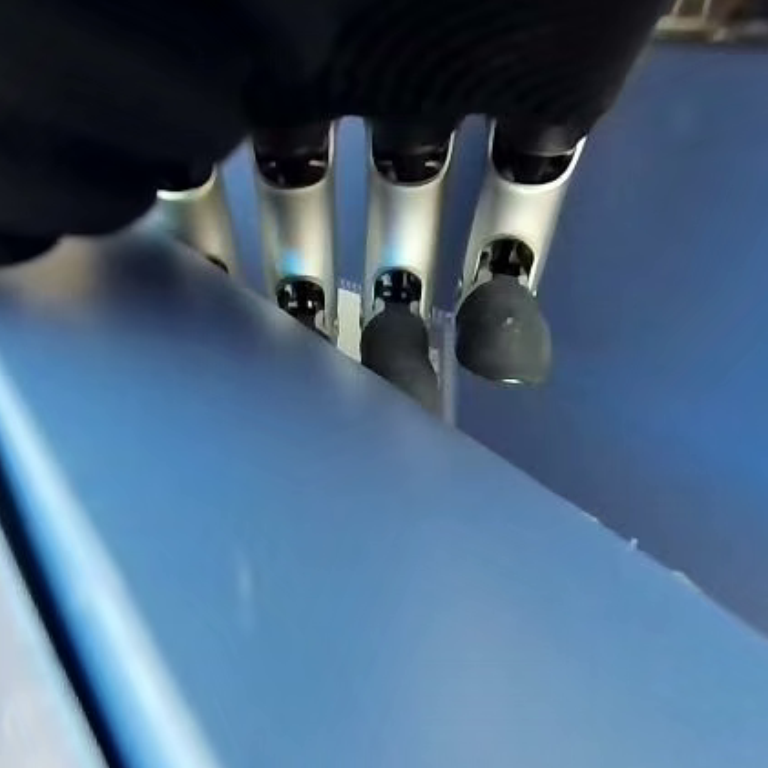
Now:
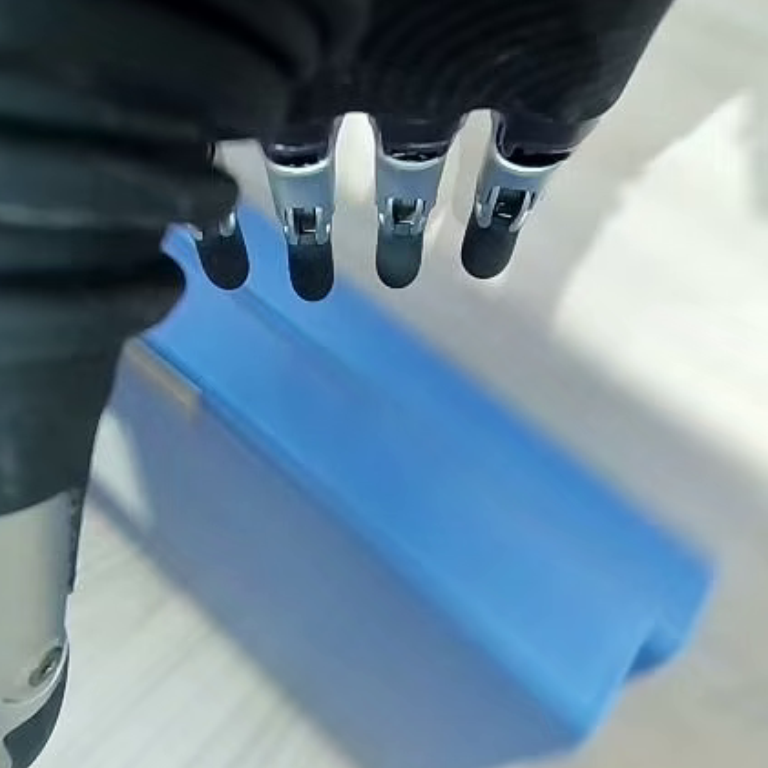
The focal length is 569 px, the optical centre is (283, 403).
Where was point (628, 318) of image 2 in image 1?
out of view
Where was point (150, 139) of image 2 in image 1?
on the gripper
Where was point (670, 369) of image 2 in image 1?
out of view
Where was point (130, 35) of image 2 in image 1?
on the gripper
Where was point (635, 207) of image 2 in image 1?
out of view
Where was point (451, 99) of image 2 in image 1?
on the gripper
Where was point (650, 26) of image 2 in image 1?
on the gripper
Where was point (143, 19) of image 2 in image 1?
on the gripper
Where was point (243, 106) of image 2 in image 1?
on the gripper
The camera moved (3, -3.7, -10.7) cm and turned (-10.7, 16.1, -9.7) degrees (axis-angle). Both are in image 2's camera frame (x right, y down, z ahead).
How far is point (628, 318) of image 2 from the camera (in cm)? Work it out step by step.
Same point in image 1: out of view, so can't triangulate
Depth: about 19.7 cm
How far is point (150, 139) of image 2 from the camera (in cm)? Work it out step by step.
Same point in image 1: it moves with the camera, so can't triangulate
Depth: about 4.9 cm
